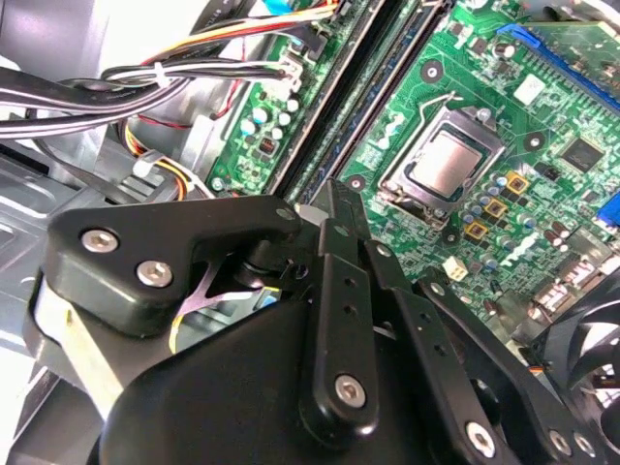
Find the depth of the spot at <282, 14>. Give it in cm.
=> approx. 16 cm
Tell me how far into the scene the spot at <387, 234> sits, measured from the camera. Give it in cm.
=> approx. 25 cm
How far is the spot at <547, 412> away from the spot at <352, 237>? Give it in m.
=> approx. 0.07 m
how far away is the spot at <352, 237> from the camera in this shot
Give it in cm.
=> approx. 13 cm
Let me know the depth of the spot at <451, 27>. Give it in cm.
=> approx. 19 cm
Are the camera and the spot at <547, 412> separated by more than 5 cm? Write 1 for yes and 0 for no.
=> 1
